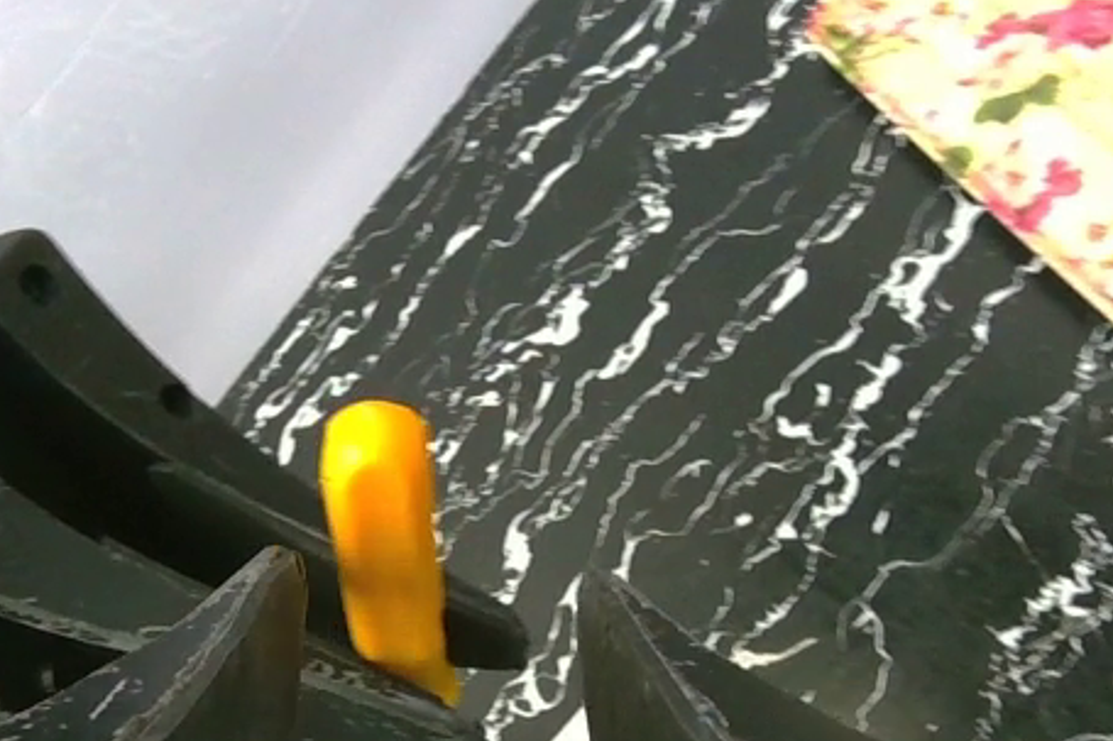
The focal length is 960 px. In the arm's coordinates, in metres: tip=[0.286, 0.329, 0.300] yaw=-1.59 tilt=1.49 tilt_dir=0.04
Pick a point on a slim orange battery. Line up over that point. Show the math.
Slim orange battery: pixel (377, 478)
Going straight down, the gripper lands at: (433, 599)
Error right in the picture ≈ 0.007 m, ignoring height (the point only appears left of the landing spot because of the viewpoint)
Error up in the picture ≈ 0.008 m
Picture right, in the arm's axes = (cos(yaw), sin(yaw)) = (cos(-1.59), sin(-1.59)) = (-0.019, -1.000)
Picture up, in the arm's axes = (-sin(yaw), cos(yaw)) = (1.000, -0.019)
Move = error right * picture right + error up * picture up = 0.007 * (-0.019, -1.000) + 0.008 * (1.000, -0.019) = (0.008, -0.007) m
Target = tip + move = (0.286, 0.329) + (0.008, -0.007) = (0.294, 0.322) m
Distance to move = sqrt(0.008^2 + (-0.007)^2) = 0.011 m
Already lined up (within 0.02 m)? 0.011 < 0.02, so yes
